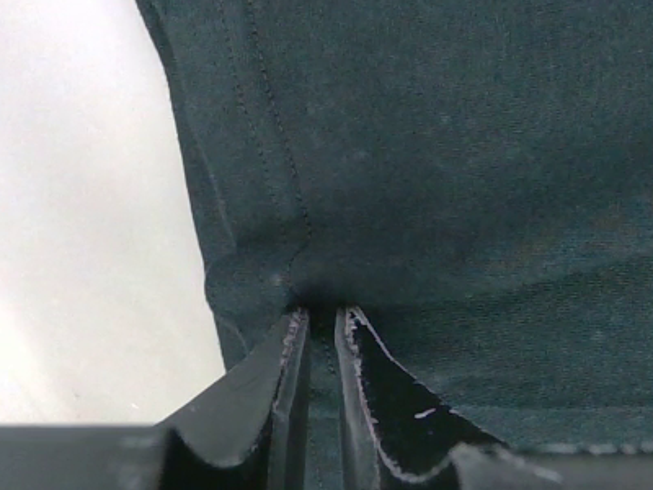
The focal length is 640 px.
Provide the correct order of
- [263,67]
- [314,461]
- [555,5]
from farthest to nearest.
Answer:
[314,461], [263,67], [555,5]

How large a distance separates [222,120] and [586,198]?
0.284ft

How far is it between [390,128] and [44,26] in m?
0.09

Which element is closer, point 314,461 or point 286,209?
point 286,209

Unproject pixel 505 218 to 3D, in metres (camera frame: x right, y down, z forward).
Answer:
(0.040, -0.006, 0.143)

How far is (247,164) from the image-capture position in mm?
159

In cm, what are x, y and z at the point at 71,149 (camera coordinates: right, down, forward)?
(-7.0, -2.6, 17.2)

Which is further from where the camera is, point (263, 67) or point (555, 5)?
point (263, 67)

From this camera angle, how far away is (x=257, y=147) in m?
0.16

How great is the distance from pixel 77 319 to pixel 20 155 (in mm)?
52

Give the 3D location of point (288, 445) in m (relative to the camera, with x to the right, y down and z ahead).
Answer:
(-0.006, 0.029, 0.091)

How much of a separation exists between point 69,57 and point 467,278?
0.12 metres

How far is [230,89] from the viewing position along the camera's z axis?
0.15m

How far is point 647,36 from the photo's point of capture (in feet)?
0.40

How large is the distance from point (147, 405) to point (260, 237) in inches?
2.75

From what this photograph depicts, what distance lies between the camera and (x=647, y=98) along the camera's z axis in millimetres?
126

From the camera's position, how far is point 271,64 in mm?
149

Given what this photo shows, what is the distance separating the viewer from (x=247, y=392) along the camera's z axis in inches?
3.67

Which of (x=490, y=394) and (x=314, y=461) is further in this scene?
(x=314, y=461)

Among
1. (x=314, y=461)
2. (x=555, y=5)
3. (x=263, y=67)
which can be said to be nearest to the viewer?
(x=555, y=5)

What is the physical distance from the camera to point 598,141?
131mm

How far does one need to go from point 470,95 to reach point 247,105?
53mm

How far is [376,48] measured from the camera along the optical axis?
0.14 m
